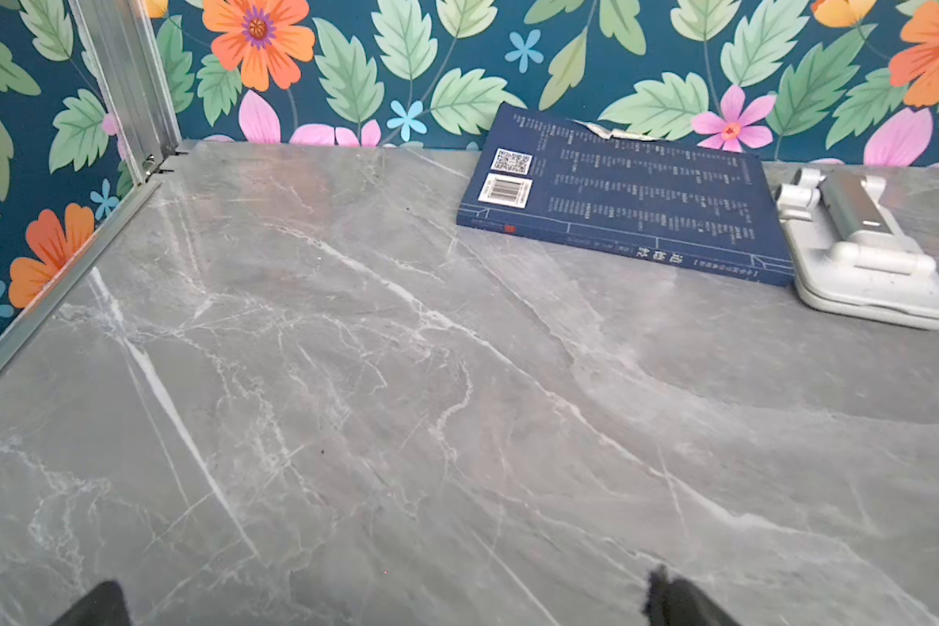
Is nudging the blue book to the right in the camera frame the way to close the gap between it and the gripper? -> no
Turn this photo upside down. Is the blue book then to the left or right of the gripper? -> left
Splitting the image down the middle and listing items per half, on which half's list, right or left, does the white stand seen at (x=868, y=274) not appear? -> left
